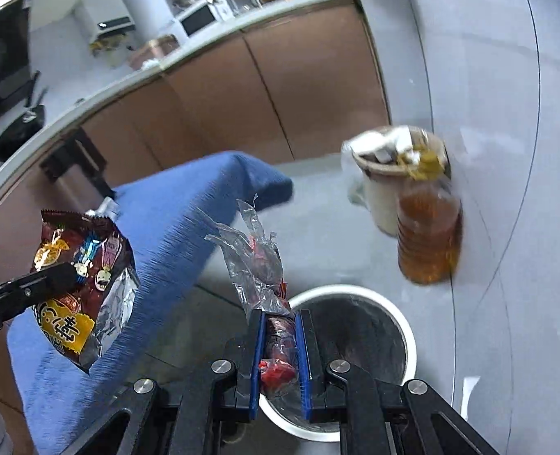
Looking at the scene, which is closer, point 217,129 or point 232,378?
point 232,378

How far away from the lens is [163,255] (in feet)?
0.951

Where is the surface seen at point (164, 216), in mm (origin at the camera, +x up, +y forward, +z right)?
(19, 352, -172)

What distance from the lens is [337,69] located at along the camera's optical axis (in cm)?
79.4

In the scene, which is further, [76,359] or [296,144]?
[296,144]

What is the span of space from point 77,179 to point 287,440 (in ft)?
2.691

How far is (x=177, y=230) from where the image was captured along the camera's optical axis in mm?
315

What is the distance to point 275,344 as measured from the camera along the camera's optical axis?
97 millimetres

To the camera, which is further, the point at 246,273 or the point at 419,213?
the point at 419,213

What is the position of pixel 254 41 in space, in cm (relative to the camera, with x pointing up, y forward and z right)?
(72.6, 78.6, -9.5)

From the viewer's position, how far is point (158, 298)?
268mm

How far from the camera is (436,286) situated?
579mm

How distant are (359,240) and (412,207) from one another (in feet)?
0.978

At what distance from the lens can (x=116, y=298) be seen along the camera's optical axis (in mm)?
135

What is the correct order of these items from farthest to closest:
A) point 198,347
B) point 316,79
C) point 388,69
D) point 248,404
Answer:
point 316,79
point 198,347
point 388,69
point 248,404

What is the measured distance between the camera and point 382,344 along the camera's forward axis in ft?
1.228

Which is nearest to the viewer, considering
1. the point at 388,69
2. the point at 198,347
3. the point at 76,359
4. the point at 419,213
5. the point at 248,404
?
the point at 248,404

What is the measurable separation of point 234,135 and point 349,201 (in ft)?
2.019

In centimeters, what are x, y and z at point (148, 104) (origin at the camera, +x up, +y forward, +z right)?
(55.3, 90.9, -56.7)

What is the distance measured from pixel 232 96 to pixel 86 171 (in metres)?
0.703

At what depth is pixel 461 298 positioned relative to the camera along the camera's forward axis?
0.459 meters

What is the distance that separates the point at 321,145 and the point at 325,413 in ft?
3.583

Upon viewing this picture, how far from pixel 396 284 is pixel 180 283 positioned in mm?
568
